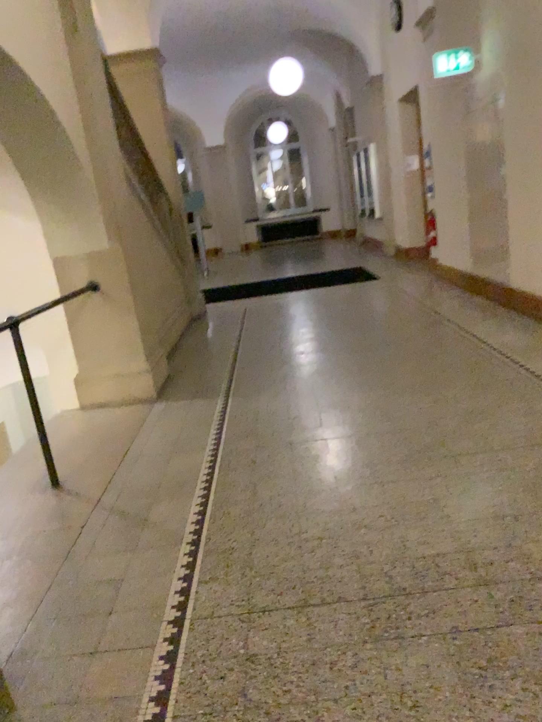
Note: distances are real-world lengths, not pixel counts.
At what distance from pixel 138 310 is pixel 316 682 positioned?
3.30 m

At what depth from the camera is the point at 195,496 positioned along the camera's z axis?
292 centimetres

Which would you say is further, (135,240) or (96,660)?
(135,240)

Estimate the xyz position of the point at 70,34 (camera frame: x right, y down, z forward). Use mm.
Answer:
(-1315, -2110, 3959)

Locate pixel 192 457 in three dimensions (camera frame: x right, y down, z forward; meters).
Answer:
(-0.44, 0.59, 3.41)

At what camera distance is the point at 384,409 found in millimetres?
3684

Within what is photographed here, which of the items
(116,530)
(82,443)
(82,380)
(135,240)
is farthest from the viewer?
(135,240)

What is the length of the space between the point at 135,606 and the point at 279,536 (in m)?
0.64

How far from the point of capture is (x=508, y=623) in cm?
182

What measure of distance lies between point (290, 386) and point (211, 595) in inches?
91.2

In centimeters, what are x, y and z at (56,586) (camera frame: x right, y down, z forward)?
(-83, 91, 233)

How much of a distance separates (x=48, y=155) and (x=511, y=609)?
12.2 ft

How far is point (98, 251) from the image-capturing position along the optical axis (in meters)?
4.39

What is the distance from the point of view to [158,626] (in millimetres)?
2033

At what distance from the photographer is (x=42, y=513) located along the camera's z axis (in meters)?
2.97

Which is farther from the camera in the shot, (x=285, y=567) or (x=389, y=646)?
(x=285, y=567)

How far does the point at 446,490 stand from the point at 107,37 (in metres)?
4.48

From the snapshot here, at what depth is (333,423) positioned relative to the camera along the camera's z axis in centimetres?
359

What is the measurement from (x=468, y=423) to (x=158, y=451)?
70.2 inches

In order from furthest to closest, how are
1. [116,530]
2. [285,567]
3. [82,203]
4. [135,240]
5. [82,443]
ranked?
[135,240] > [82,203] > [82,443] > [116,530] > [285,567]

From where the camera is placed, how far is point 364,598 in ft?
6.63

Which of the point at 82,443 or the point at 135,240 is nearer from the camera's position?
the point at 82,443

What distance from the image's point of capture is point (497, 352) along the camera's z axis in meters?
4.46
